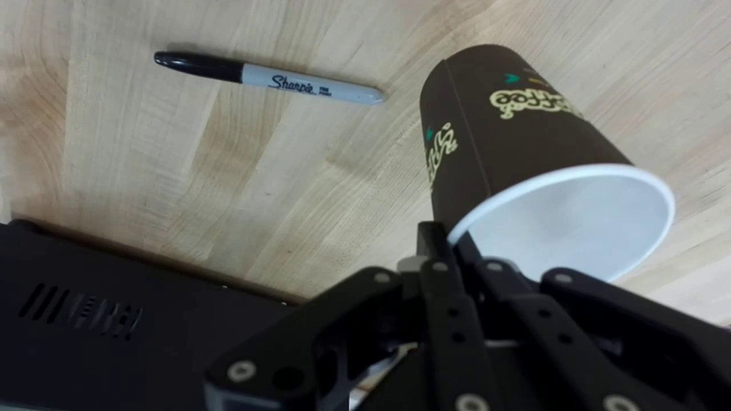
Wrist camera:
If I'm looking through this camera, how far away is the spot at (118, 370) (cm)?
Somewhere near 34.3 centimetres.

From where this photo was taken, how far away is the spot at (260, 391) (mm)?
82 millimetres, roughly.

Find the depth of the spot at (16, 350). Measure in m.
Maybe 0.316 metres.

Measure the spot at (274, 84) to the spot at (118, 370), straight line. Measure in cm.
My estimate is 27.1 centimetres.

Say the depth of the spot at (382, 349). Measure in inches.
The camera is 4.9 inches from the spot at (382, 349).

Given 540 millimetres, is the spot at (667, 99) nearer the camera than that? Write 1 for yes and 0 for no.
1

